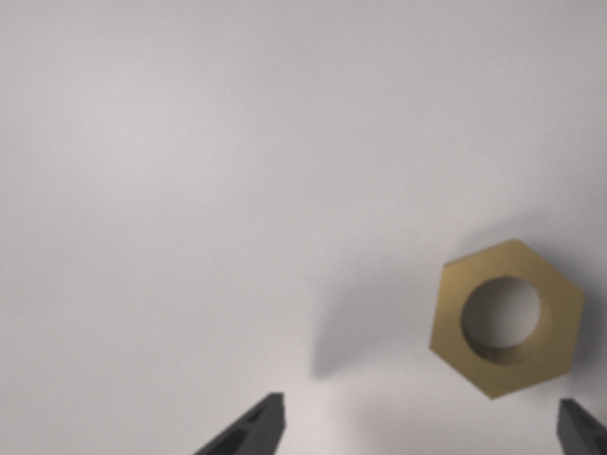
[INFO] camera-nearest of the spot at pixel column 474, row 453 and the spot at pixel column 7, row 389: the spot at pixel column 474, row 453
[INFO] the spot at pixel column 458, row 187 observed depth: 4.9in
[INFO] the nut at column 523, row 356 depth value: 4.2in
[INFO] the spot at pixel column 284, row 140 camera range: 5.5in
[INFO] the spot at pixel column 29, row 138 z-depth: 6.3in
